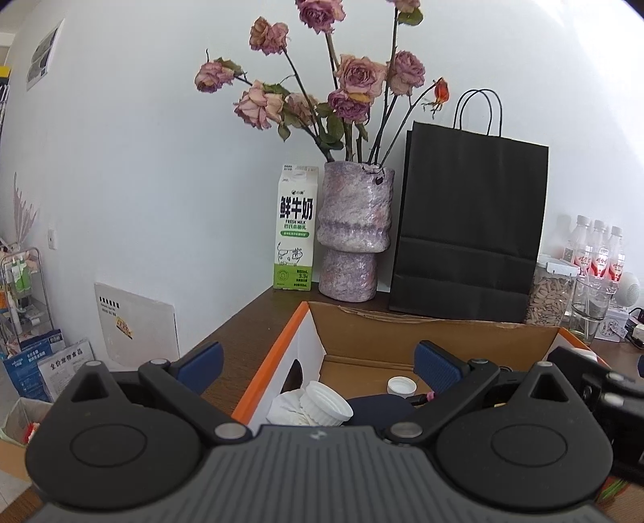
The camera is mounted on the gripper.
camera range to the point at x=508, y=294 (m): 0.453
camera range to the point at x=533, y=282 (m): 0.448
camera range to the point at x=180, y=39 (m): 0.596
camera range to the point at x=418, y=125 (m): 0.448
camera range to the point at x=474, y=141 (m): 0.431
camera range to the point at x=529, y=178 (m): 0.400
